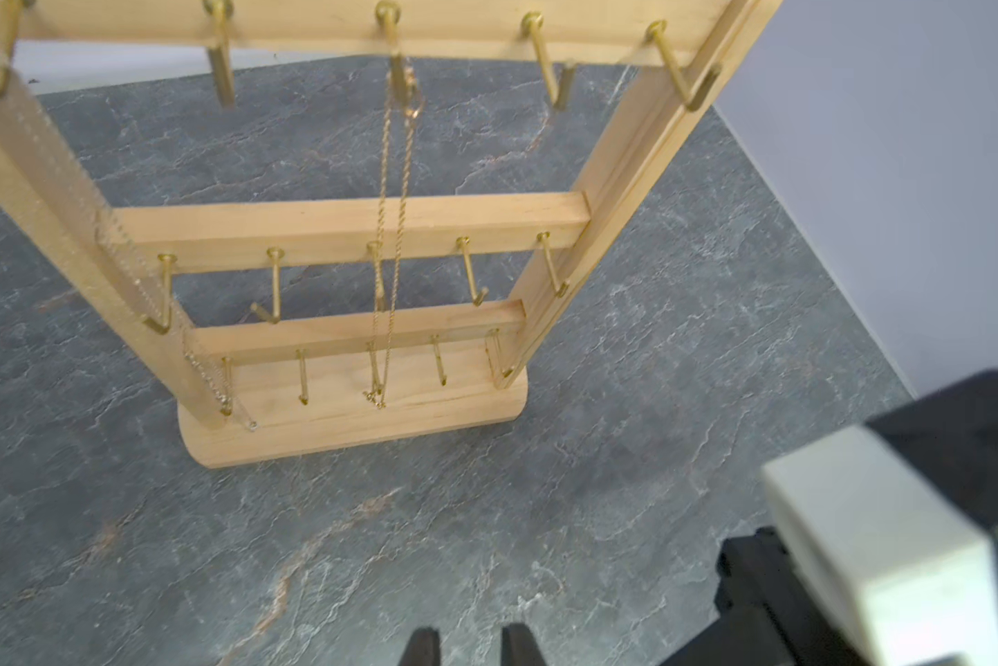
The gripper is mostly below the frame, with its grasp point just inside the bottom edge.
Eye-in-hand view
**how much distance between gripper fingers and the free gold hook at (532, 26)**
5.9 inches

